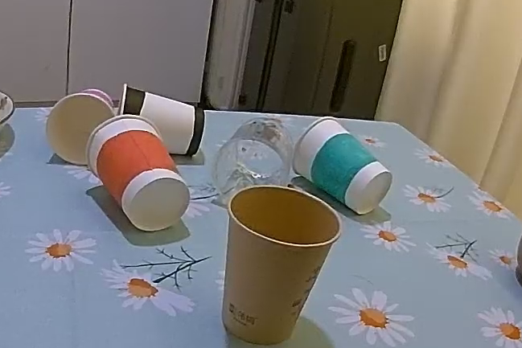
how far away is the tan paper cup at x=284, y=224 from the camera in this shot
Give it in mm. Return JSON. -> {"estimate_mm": 327}
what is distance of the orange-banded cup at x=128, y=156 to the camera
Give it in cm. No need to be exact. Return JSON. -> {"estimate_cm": 41}
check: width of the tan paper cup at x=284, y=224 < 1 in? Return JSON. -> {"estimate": false}
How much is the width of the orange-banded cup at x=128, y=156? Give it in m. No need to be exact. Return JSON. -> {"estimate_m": 0.06}
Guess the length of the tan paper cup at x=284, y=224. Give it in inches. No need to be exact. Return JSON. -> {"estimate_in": 4}
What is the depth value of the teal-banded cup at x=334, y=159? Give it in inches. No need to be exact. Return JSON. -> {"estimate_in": 19}
